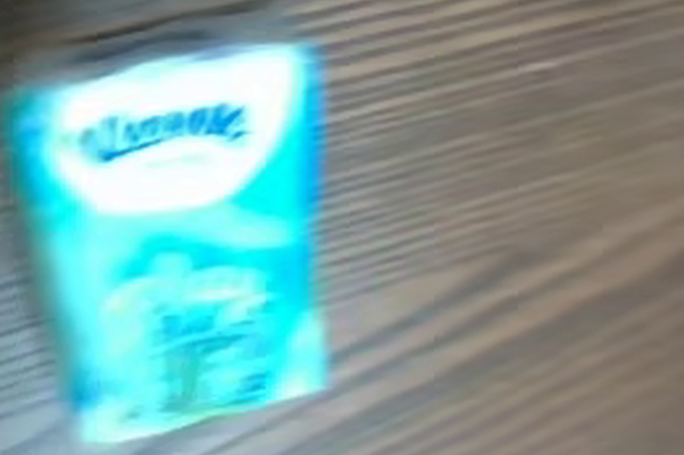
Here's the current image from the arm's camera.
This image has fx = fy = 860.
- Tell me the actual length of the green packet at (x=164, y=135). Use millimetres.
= 76
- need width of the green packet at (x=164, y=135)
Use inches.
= 2.0
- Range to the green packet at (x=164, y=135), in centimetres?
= 14.1
